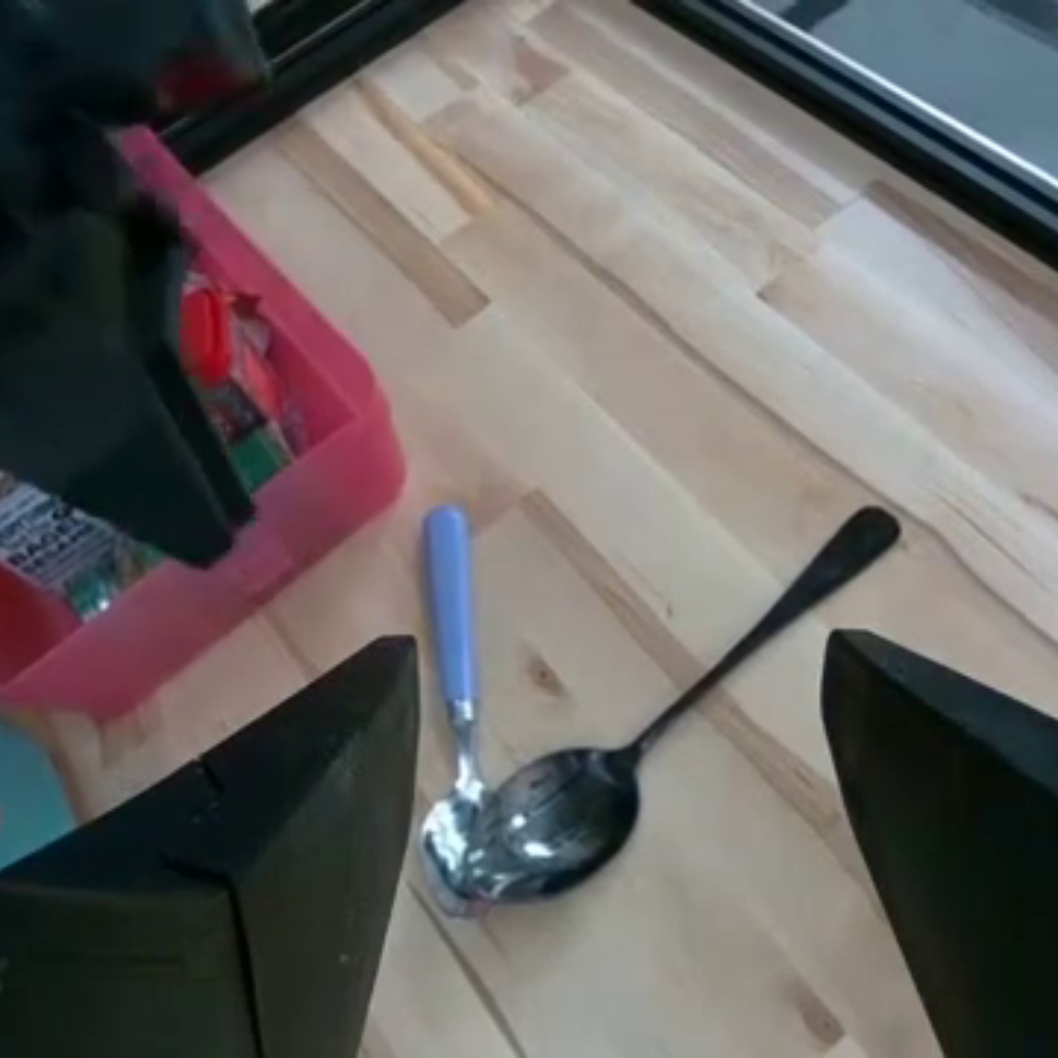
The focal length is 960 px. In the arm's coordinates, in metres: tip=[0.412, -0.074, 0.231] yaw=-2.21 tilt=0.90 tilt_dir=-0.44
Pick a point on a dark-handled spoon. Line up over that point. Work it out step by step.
Dark-handled spoon: at (745, 653)
Spot straight below the gripper: (765, 934)
Gap right in the picture ≈ 0.003 m
Gap up in the picture ≈ 0.097 m
Picture right, in the arm's axes = (cos(yaw), sin(yaw)) = (cos(-2.21), sin(-2.21)) = (-0.597, -0.803)
Picture up, in the arm's axes = (-sin(yaw), cos(yaw)) = (0.803, -0.597)
Move = gap right * picture right + gap up * picture up = 0.003 * (-0.597, -0.803) + 0.097 * (0.803, -0.597) = (0.076, -0.060) m
New position = tip + move = (0.412, -0.074) + (0.076, -0.060) = (0.488, -0.134) m
Distance to move = sqrt(0.076^2 + (-0.060)^2) = 0.097 m
Lined up before moving (within 0.02 m)? 0.097 >= 0.02, so no
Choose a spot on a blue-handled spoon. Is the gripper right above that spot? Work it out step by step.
Blue-handled spoon: at (451, 633)
Spot straight below the gripper: (765, 934)
Gap right in the picture ≈ -0.109 m
Gap up in the picture ≈ 0.111 m
Picture right, in the arm's axes = (cos(yaw), sin(yaw)) = (cos(-2.21), sin(-2.21)) = (-0.597, -0.803)
Picture up, in the arm's axes = (-sin(yaw), cos(yaw)) = (0.803, -0.597)
Move = gap right * picture right + gap up * picture up = -0.109 * (-0.597, -0.803) + 0.111 * (0.803, -0.597) = (0.154, 0.021) m
New position = tip + move = (0.412, -0.074) + (0.154, 0.021) = (0.566, -0.053) m
Distance to move = sqrt(0.154^2 + 0.021^2) = 0.155 m
Lined up (within 0.02 m)? 0.155 >= 0.02, so no
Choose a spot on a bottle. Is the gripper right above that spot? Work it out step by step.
Bottle: at (13, 515)
Spot straight below the gripper: (765, 934)
Gap right in the picture ≈ -0.264 m
Gap up in the picture ≈ 0.146 m
Picture right, in the arm's axes = (cos(yaw), sin(yaw)) = (cos(-2.21), sin(-2.21)) = (-0.597, -0.803)
Picture up, in the arm's axes = (-sin(yaw), cos(yaw)) = (0.803, -0.597)
Move = gap right * picture right + gap up * picture up = -0.264 * (-0.597, -0.803) + 0.146 * (0.803, -0.597) = (0.275, 0.125) m
New position = tip + move = (0.412, -0.074) + (0.275, 0.125) = (0.687, 0.051) m
Distance to move = sqrt(0.275^2 + 0.125^2) = 0.302 m
Lined up (within 0.02 m)? 0.302 >= 0.02, so no
